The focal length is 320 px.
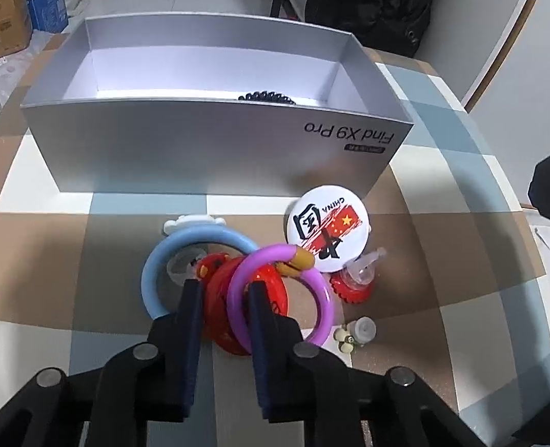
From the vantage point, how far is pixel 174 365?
0.072 meters

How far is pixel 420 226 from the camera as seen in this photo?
188mm

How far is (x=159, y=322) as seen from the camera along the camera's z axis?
0.089m

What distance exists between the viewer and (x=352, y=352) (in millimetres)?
138

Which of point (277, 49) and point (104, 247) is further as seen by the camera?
point (277, 49)

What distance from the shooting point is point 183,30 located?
0.167 metres

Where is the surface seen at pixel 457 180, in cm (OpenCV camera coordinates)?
(14.8, -3.3, 22.2)

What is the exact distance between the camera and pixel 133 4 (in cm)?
110.5

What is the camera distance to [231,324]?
11.6 cm

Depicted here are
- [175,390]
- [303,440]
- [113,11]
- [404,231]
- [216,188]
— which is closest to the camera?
[175,390]

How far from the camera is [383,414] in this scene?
0.213 feet

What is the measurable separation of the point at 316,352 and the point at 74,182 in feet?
0.466

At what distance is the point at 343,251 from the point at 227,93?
141 mm

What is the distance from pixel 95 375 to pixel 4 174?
15.5 cm

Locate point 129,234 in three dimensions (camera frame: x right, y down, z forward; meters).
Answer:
(-0.071, 0.006, 0.144)

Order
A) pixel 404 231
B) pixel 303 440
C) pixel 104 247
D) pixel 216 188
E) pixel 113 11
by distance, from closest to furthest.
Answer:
pixel 303 440, pixel 104 247, pixel 216 188, pixel 404 231, pixel 113 11

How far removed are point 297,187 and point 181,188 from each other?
0.201ft

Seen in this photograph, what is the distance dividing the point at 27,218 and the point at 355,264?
6.73 inches

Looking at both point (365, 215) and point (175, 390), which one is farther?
point (365, 215)

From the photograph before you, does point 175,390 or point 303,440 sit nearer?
point 175,390

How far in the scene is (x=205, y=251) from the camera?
148mm

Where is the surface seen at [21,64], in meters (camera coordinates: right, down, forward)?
(-0.726, -0.478, 0.619)

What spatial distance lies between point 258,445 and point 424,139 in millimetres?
245
